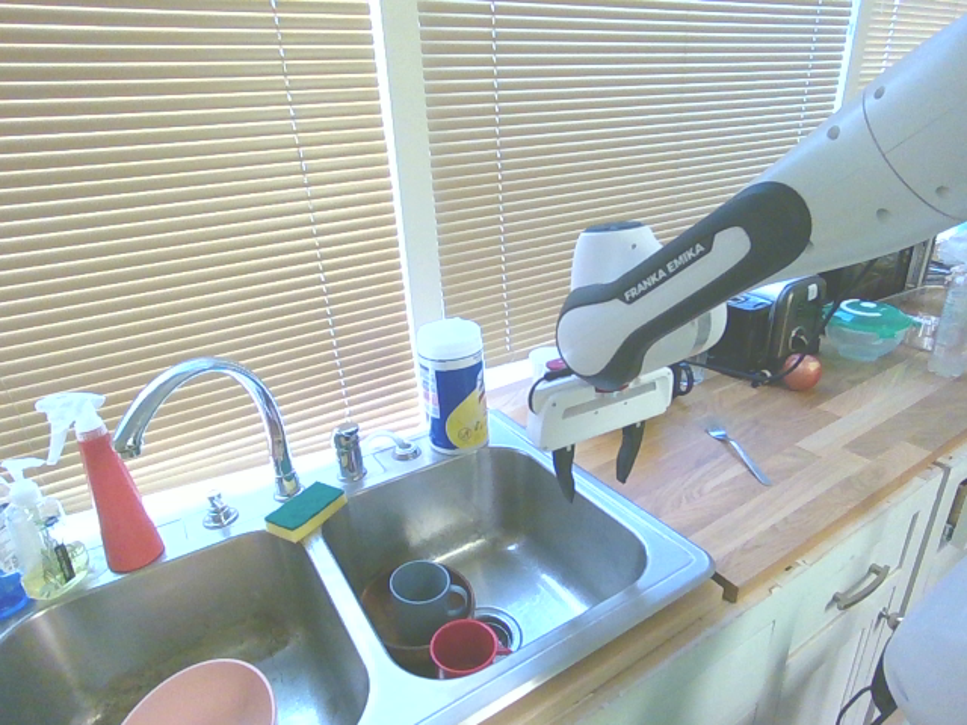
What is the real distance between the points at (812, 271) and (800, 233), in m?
0.042
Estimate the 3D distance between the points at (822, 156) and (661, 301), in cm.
14.6
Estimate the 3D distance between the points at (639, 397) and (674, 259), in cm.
31.0
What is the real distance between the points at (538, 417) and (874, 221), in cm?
38.9
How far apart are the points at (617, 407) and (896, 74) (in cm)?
43.7
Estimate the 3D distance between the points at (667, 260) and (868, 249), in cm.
13.3
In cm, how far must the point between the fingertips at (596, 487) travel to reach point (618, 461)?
4.7
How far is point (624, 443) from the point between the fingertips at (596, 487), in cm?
7.1
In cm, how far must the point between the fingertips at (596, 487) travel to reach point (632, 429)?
9.4
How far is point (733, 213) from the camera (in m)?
0.421
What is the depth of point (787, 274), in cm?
42.4
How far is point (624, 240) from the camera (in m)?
0.613
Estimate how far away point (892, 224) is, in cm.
38.3
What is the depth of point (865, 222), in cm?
38.7
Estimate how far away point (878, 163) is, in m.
0.369
